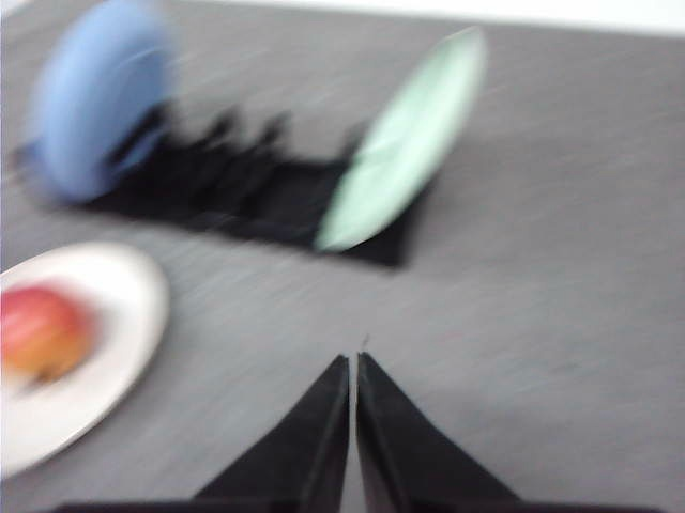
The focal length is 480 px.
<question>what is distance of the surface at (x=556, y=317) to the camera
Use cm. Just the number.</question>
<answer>40.9</answer>
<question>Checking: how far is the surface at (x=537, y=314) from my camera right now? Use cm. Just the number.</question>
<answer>41.2</answer>
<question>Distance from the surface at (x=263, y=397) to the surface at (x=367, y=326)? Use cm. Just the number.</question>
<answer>10.3</answer>
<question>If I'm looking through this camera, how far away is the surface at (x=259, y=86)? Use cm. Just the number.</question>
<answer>67.2</answer>
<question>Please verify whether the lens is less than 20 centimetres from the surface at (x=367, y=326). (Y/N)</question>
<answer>N</answer>
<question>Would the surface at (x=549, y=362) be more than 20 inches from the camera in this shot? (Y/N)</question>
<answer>N</answer>
